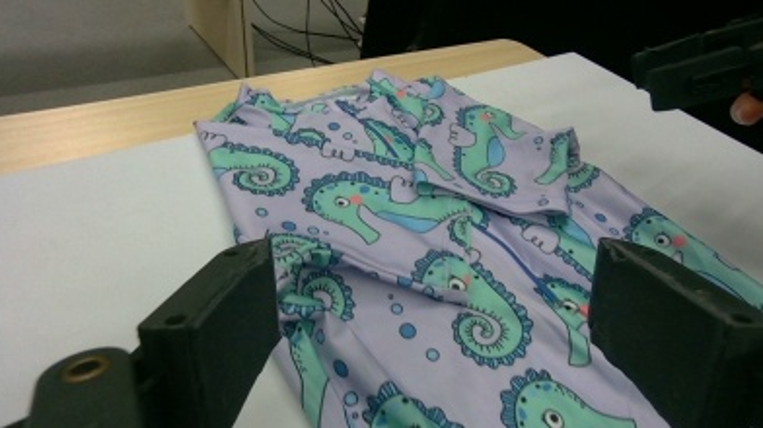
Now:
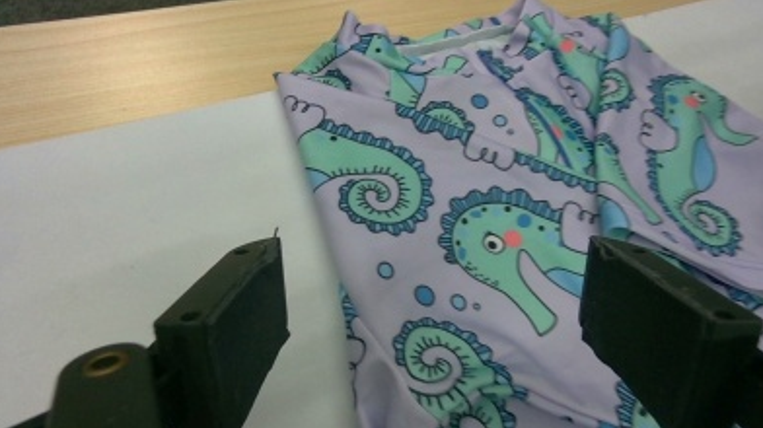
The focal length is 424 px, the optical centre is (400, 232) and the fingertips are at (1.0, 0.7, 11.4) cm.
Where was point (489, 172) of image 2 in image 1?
[338, 163]
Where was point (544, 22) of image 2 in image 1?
[387, 83]
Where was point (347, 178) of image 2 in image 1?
[239, 170]
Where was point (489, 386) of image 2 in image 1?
[316, 249]
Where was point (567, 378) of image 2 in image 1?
[381, 259]
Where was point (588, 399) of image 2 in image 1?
[393, 267]
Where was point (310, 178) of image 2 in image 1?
[215, 172]
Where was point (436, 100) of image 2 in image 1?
[303, 127]
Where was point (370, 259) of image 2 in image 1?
[251, 207]
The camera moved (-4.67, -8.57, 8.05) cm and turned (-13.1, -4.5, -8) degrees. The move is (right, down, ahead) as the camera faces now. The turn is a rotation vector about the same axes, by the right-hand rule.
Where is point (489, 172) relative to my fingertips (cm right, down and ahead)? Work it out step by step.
Same point in image 1: (338, 163)
Lens distortion: small
Corrected for the turn = (338, 163) rotated by (13.1, 4.5, 8) degrees = (387, 53)
Parallax in y = 53 - 172 = -119 px
Pixels from centre = 53 - 232 = -179 px
Depth = (focal length * move down - pixels from centre * move ahead) / parallax = (424 * (-8.57) - (-179) * 8.05) / (-119) = (-3633.68 - (-1440.95)) / (-119) = -2192.73 / (-119) = 18.4 cm
Right of the camera = (x - centre x) * depth / focal length = (489 - 400) * 18.4 / 424 = 3.9 cm
Down from the camera = (y - centre y) * depth / focal length = (172 - 232) * 18.4 / 424 = -2.6 cm
Offset = (right, down, depth) - fingertips = (3.9, -2.6, 18.4) - (1.0, 0.7, 11.4) = (2.9, -3.3, 7.0) cm
Between the fingers? no
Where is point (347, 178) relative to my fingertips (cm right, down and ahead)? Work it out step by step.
Same point in image 1: (239, 170)
Lens distortion: small
Corrected for the turn = (239, 170) rotated by (13.1, 4.5, 8) degrees = (284, 48)
Parallax in y = 48 - 178 = -130 px
Pixels from centre = 48 - 232 = -184 px
Depth = (focal length * move down - pixels from centre * move ahead) / parallax = (424 * (-8.57) - (-184) * 8.05) / (-130) = (-3633.68 - (-1481.2)) / (-130) = -2152.48 / (-130) = 16.6 cm
Right of the camera = (x - centre x) * depth / focal length = (347 - 400) * 16.6 / 424 = -2.1 cm
Down from the camera = (y - centre y) * depth / focal length = (178 - 232) * 16.6 / 424 = -2.1 cm
Offset = (right, down, depth) - fingertips = (-2.1, -2.1, 16.6) - (1.0, 0.7, 11.4) = (-3.1, -2.8, 5.2) cm
Between the fingers? no
